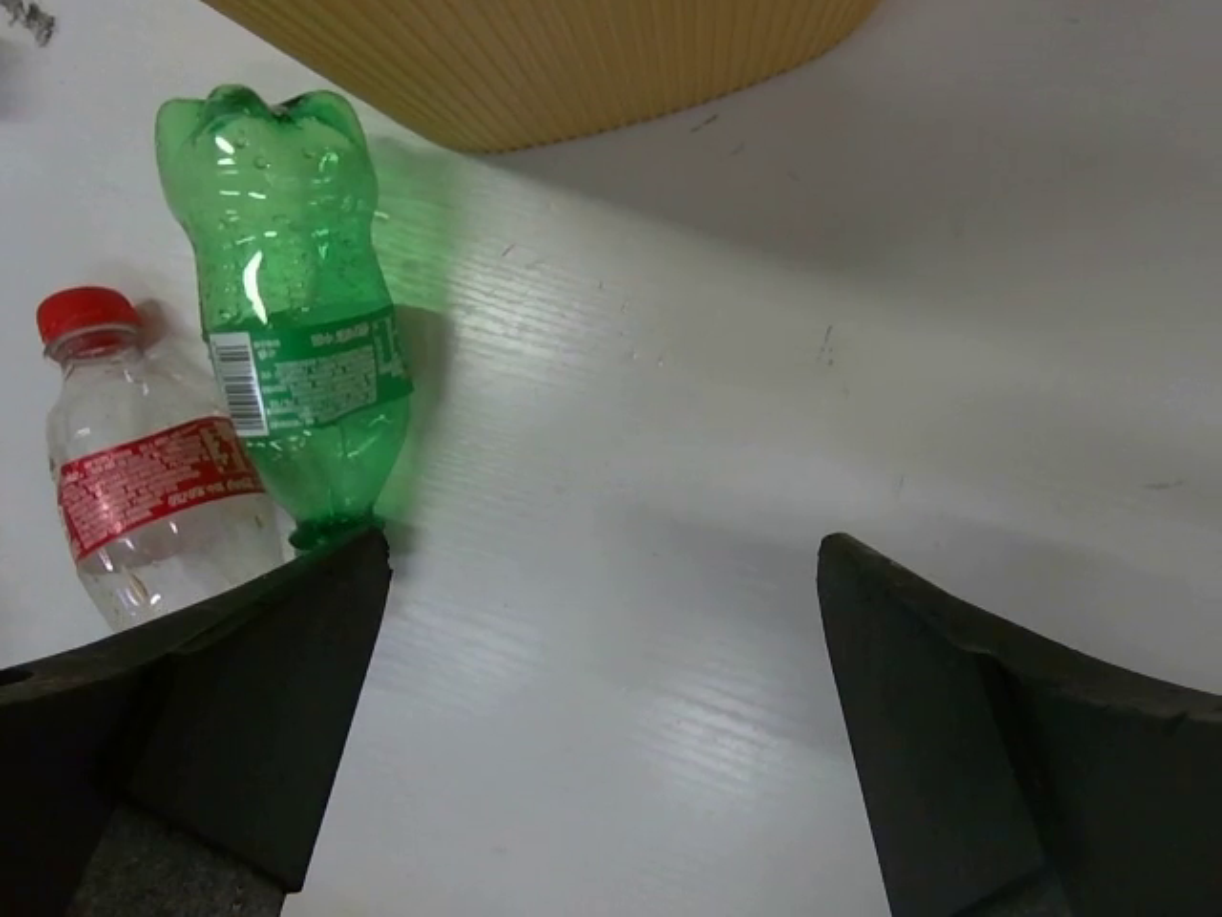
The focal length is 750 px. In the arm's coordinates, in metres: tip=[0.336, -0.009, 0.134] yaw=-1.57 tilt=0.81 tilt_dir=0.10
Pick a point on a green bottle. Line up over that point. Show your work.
Green bottle: at (270, 186)
Where the gripper would land: (648, 485)
Error right in the image ≈ -0.104 m
Error up in the image ≈ 0.091 m
Image right, in the arm's axes = (cos(yaw), sin(yaw)) = (cos(-1.57), sin(-1.57)) = (0.001, -1.000)
Image up, in the arm's axes = (-sin(yaw), cos(yaw)) = (1.000, 0.001)
Move = error right * image right + error up * image up = -0.104 * (0.001, -1.000) + 0.091 * (1.000, 0.001) = (0.091, 0.104) m
Goal = tip + move = (0.336, -0.009) + (0.091, 0.104) = (0.427, 0.095) m
Distance to move = sqrt(0.091^2 + 0.104^2) = 0.138 m
Already lined up (within 0.02 m)? 0.138 >= 0.02, so no
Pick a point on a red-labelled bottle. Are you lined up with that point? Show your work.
Red-labelled bottle: at (167, 516)
Where the gripper would land: (648, 485)
Error right in the image ≈ -0.147 m
Error up in the image ≈ -0.007 m
Image right, in the arm's axes = (cos(yaw), sin(yaw)) = (cos(-1.57), sin(-1.57)) = (0.001, -1.000)
Image up, in the arm's axes = (-sin(yaw), cos(yaw)) = (1.000, 0.001)
Move = error right * image right + error up * image up = -0.147 * (0.001, -1.000) + (-0.007) * (1.000, 0.001) = (-0.007, 0.147) m
Goal = tip + move = (0.336, -0.009) + (-0.007, 0.147) = (0.329, 0.138) m
Distance to move = sqrt((-0.007)^2 + 0.147^2) = 0.147 m
Lined up (within 0.02 m)? 0.147 >= 0.02, so no
